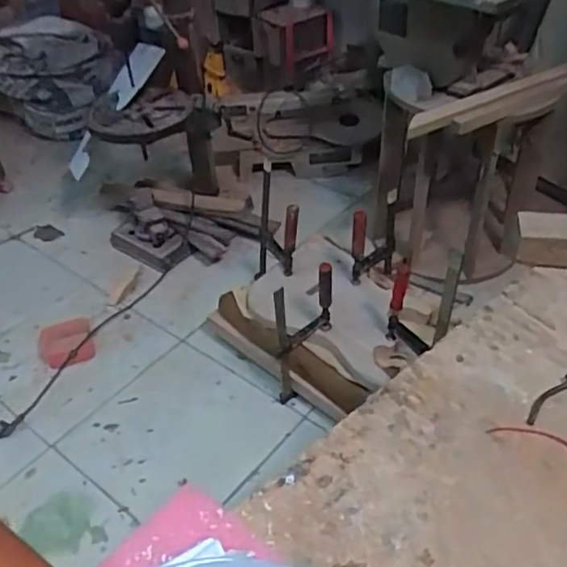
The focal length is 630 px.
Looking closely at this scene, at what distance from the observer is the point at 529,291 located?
0.642 meters

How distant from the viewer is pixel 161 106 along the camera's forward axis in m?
1.637

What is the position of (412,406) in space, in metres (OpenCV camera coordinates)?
(0.112, 0.107, 0.549)

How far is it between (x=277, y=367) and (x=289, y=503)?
960mm

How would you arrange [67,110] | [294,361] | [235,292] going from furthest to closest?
[67,110] → [235,292] → [294,361]

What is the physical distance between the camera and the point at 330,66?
2.498m

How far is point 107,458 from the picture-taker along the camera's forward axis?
1345 mm

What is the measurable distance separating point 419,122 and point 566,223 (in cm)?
75.4

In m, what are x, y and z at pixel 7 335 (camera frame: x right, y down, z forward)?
(-0.706, 0.133, 1.609)

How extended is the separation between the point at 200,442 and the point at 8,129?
5.266ft

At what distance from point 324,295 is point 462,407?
0.815 m

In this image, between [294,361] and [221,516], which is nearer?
[221,516]

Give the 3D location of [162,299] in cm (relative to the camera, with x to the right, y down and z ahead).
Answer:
(-32.6, 4.4, 169.9)

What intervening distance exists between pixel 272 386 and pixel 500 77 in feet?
2.962

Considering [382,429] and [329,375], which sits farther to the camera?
[329,375]

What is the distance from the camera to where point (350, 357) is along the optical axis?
136.8cm

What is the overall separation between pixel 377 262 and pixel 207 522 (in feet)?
3.676

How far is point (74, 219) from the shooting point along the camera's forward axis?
1.991 metres

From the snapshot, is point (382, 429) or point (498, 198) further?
point (498, 198)

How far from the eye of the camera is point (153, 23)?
61.10 inches

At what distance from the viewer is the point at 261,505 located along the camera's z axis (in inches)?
19.16

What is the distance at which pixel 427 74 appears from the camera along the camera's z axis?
1447 millimetres

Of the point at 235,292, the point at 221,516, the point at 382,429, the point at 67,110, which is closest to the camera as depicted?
the point at 221,516
